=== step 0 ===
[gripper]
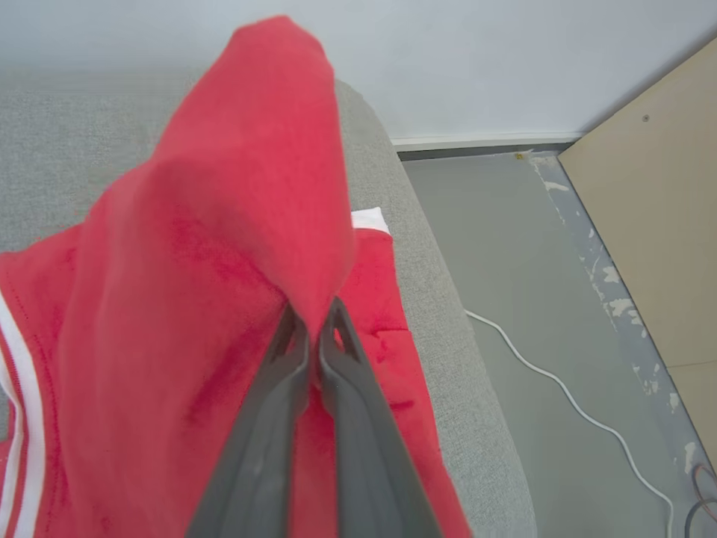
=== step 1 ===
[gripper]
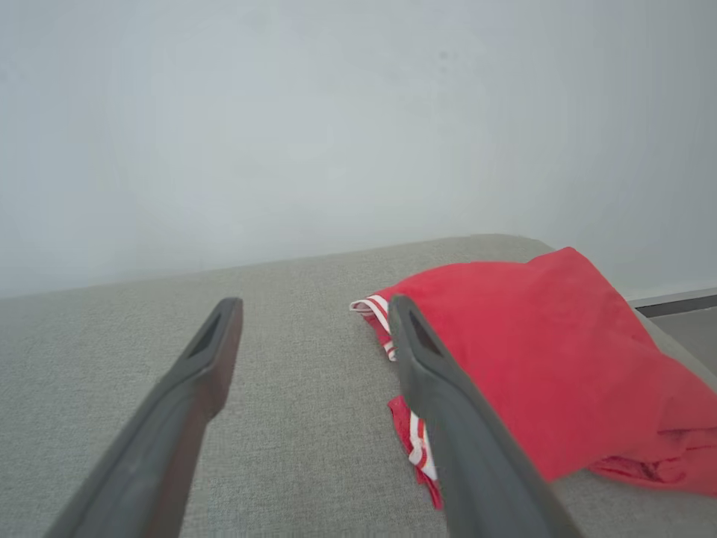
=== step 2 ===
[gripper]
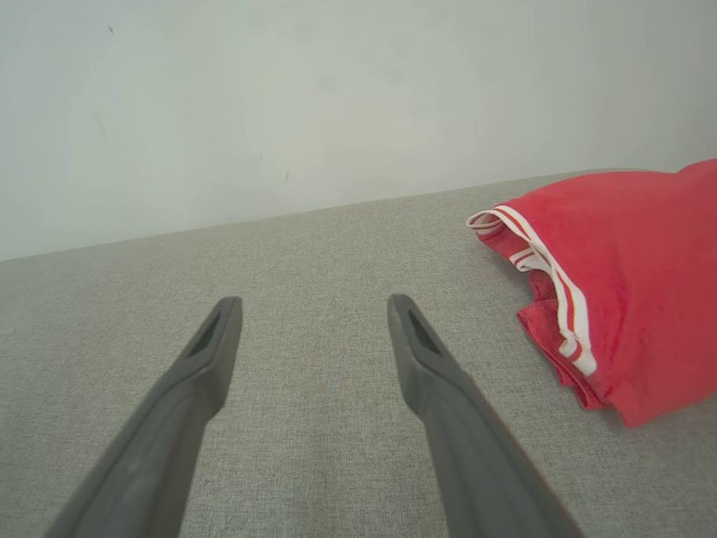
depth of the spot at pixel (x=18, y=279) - 405 millimeters
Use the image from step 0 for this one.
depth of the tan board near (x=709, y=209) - 819 millimeters
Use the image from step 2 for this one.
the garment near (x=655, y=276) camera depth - 201 millimeters
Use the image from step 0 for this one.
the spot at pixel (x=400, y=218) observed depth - 332 millimeters
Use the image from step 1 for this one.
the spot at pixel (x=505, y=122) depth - 565 millimeters
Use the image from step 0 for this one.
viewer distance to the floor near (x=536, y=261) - 926 millimeters
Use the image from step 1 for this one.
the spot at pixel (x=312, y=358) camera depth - 295 millimeters
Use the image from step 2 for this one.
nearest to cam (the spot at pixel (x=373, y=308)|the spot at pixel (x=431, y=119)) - The spot at pixel (x=373, y=308)
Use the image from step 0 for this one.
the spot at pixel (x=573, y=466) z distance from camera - 739 millimeters
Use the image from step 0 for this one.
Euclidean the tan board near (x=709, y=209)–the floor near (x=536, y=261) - 347 millimeters
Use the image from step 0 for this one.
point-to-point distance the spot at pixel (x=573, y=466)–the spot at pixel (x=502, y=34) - 795 millimeters
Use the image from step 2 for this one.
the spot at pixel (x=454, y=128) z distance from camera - 552 millimeters
